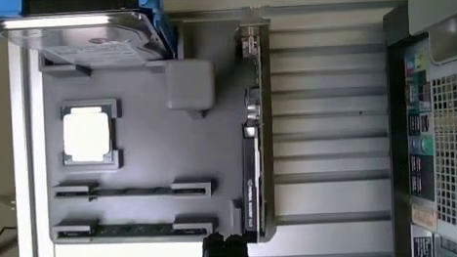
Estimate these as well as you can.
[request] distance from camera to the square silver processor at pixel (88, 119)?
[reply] 0.351 m
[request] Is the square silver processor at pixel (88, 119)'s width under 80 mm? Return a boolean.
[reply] true
